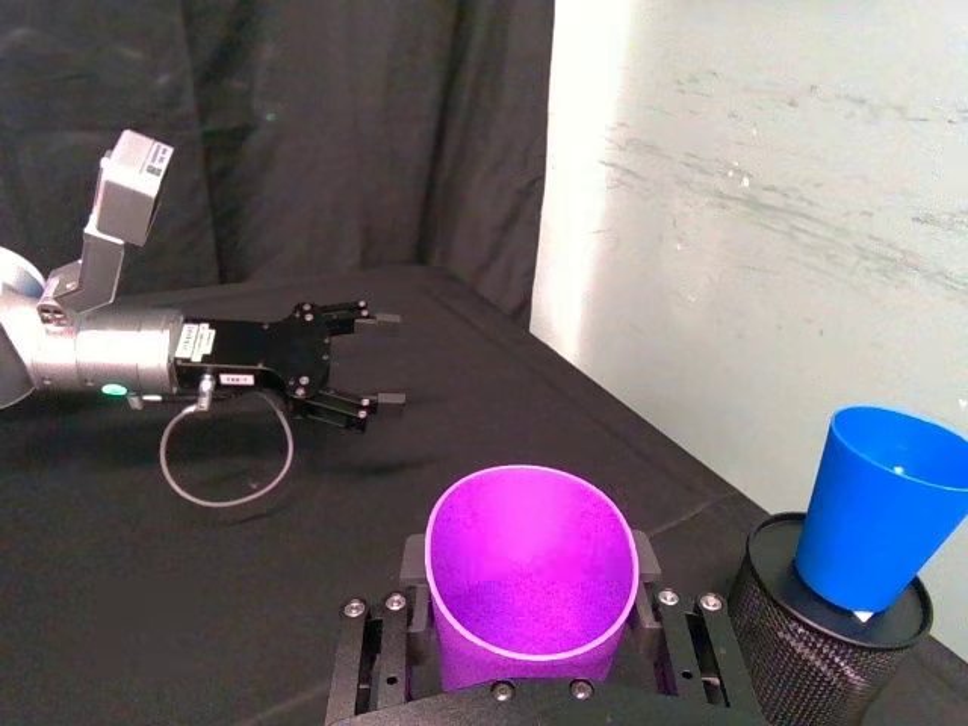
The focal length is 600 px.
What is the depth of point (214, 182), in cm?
74.8
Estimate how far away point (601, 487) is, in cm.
49.1
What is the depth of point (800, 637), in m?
0.274
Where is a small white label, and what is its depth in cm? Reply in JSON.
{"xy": [230, 378], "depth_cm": 39.4}
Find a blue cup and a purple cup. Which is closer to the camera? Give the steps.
Blue cup: at (888, 499), depth ≈ 24.2 cm
Purple cup: at (530, 555), depth ≈ 17.2 cm
Compare the depths: 17.2 < 24.2
Answer: purple cup
